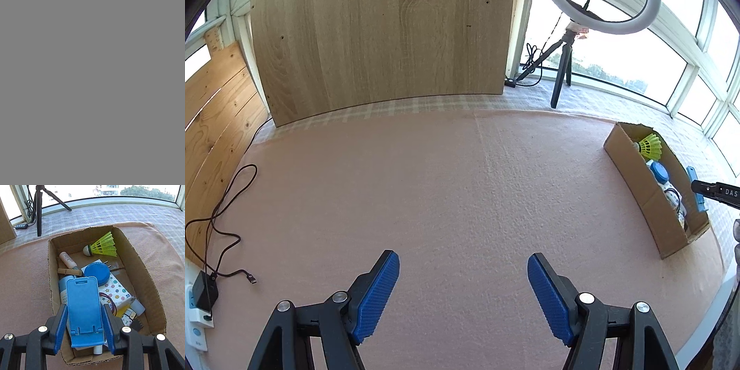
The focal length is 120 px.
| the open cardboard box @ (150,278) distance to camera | 191 millimeters |
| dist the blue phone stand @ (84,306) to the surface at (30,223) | 470 millimeters |
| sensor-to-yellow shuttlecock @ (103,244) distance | 254 millimeters |
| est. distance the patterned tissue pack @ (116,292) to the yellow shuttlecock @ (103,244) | 113 millimeters |
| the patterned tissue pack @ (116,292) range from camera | 207 millimeters |
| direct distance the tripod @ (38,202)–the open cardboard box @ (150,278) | 386 millimeters |
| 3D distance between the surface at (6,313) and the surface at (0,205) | 364 millimeters |
